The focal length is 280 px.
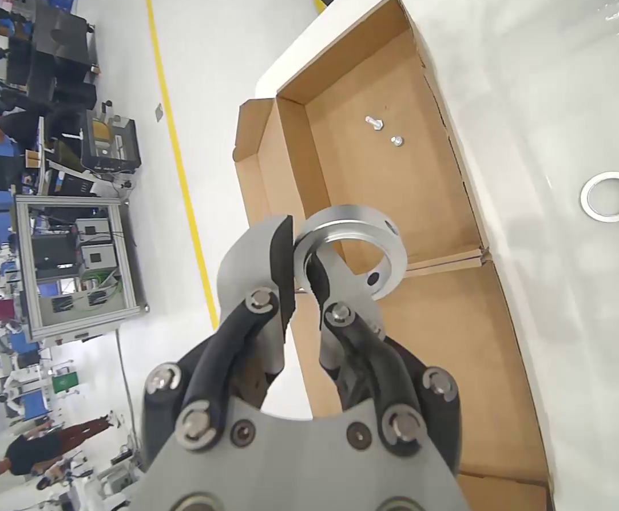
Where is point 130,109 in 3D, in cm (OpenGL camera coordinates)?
(-178.5, 145.9, -253.7)

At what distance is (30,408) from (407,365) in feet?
26.298

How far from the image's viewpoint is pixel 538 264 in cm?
30.2

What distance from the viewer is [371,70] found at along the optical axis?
15.34 inches

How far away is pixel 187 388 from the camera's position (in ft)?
0.240

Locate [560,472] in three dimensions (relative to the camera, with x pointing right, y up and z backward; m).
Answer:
(0.295, -0.255, -0.303)

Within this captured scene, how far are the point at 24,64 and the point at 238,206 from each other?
12.034 feet

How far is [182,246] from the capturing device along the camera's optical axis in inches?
84.20

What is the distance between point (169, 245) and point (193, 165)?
2.444 feet

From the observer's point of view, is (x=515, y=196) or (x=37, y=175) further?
(x=37, y=175)

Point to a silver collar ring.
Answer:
[353, 248]

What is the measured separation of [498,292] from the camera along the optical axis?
329mm

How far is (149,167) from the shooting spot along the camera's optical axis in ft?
7.763

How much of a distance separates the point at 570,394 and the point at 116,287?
3.198 m

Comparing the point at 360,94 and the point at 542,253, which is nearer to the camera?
the point at 542,253

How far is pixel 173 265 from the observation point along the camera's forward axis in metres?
2.259

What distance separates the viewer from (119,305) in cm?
256.5

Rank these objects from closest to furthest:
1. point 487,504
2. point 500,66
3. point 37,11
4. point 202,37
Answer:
1. point 500,66
2. point 487,504
3. point 202,37
4. point 37,11
